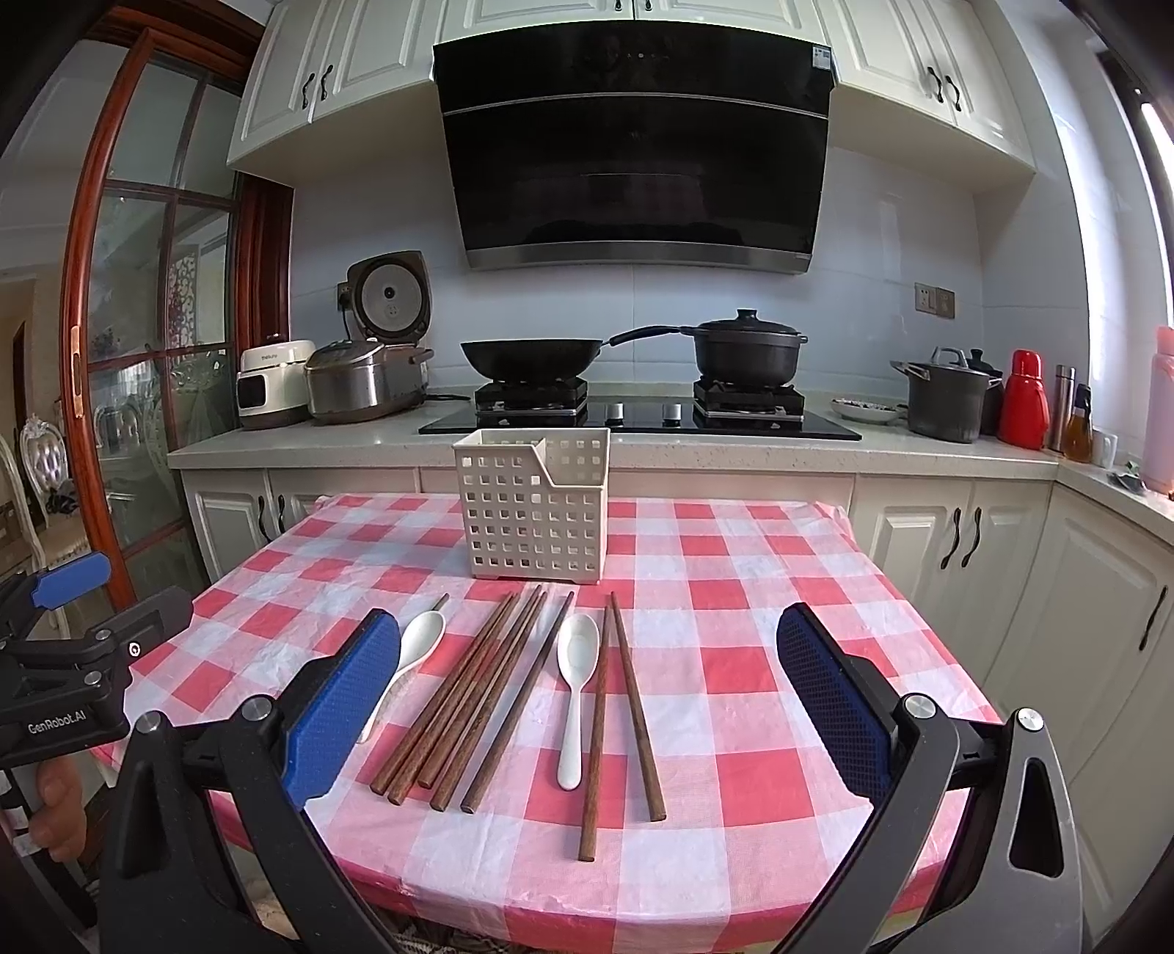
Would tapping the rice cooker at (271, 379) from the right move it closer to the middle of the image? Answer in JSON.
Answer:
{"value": "no"}
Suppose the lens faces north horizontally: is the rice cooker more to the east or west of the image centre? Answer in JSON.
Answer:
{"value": "west"}
